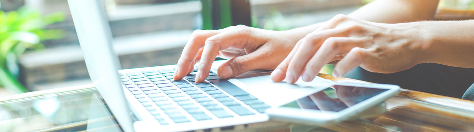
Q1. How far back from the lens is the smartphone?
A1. The smartphone sits about 41.4 cm away.

